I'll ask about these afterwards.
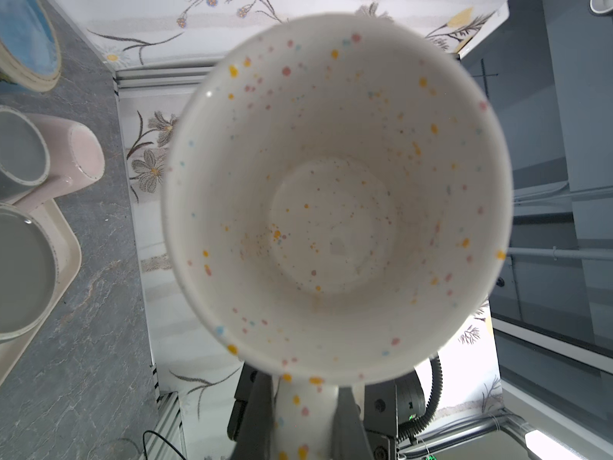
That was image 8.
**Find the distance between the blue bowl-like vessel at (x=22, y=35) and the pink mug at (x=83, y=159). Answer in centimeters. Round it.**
Straight line: 10 centimetres.

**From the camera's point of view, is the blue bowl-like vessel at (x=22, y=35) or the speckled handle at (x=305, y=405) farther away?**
My answer is the blue bowl-like vessel.

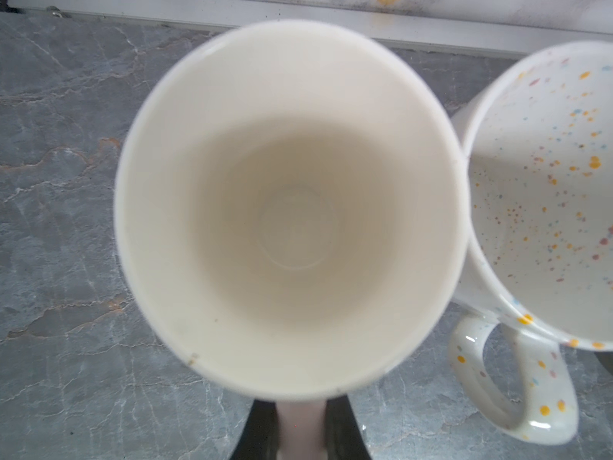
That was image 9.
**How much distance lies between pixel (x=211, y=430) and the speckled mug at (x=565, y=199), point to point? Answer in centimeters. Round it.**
That's roughly 22 centimetres.

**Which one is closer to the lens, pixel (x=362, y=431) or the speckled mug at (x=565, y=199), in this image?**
That's the speckled mug at (x=565, y=199).

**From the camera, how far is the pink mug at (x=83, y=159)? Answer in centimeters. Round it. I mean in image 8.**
Around 25 centimetres.

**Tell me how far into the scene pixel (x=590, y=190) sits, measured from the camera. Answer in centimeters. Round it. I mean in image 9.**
I'd estimate 11 centimetres.

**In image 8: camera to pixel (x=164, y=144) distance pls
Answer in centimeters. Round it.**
It's roughly 63 centimetres from the lens.

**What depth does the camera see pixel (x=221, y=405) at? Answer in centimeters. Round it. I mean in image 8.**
Approximately 68 centimetres.

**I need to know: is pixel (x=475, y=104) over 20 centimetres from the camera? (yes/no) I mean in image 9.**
no

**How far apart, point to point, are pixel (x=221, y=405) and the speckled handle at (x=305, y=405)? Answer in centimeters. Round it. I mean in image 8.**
Around 76 centimetres.

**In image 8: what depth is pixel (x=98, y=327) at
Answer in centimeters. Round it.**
Estimated at 40 centimetres.

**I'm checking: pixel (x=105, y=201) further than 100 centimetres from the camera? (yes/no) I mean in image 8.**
no

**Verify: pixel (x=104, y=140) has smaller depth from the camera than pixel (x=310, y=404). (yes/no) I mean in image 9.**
no

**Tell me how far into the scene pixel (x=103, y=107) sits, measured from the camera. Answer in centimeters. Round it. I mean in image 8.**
Around 51 centimetres.

